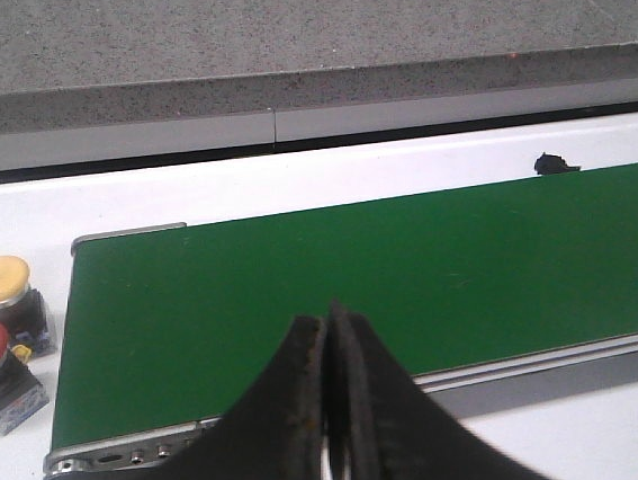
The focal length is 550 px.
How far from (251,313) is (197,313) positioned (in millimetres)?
34

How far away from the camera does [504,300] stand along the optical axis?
0.360 metres

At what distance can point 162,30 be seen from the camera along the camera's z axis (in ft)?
1.791

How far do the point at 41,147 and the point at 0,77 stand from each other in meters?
0.068

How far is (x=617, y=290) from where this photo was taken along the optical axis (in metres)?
0.366

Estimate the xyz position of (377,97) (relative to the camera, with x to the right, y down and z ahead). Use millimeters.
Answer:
(58, -140, 540)

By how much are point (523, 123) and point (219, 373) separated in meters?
0.455

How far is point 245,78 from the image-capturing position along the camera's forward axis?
496 mm

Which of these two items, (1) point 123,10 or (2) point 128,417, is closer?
(2) point 128,417

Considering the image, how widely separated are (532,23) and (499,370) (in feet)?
1.312

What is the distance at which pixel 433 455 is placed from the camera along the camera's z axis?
0.202 ft

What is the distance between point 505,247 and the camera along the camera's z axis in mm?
391

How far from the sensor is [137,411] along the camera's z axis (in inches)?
12.05

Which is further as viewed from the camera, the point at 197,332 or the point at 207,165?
the point at 207,165

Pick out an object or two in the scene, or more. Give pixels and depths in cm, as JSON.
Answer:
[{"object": "belt", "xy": [392, 284], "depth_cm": 36.8}, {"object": "white table", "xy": [9, 215], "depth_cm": 50.1}, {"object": "yellow button", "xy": [6, 289], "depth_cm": 35.6}]

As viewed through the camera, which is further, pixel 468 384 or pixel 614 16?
pixel 614 16

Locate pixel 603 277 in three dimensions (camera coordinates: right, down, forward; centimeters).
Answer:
(19.1, 2.5, 37.3)

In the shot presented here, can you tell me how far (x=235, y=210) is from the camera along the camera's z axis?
1.677 feet
